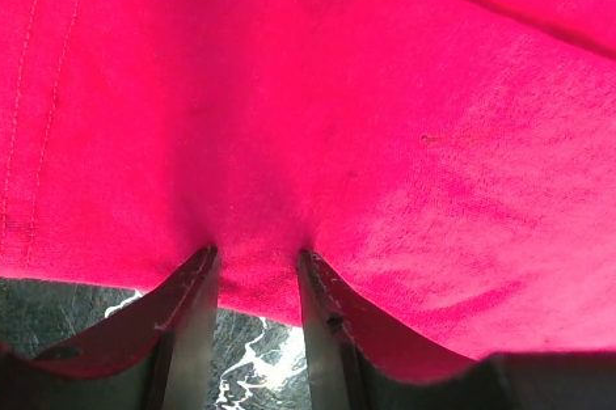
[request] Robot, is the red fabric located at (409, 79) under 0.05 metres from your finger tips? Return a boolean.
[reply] false
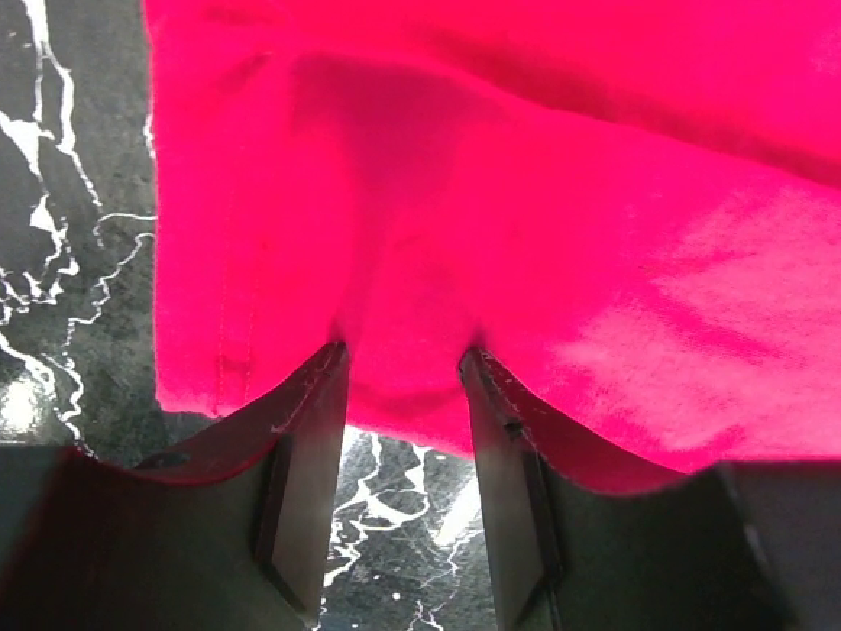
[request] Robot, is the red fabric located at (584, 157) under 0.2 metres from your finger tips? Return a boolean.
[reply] true
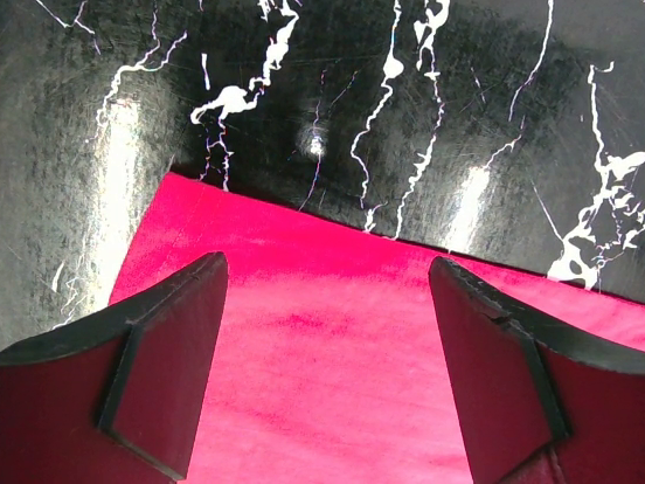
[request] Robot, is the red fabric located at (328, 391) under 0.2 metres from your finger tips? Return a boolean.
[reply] true
